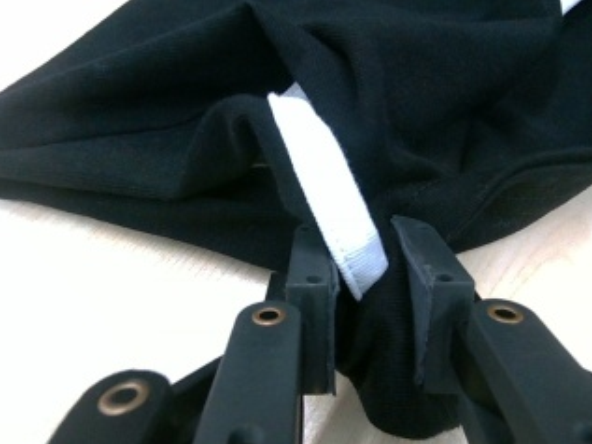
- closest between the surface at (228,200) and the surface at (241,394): the surface at (241,394)
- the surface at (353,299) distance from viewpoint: 97mm
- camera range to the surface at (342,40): 137mm
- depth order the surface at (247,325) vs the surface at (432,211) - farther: the surface at (432,211)
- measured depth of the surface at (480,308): 71mm
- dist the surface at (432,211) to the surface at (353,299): 53mm
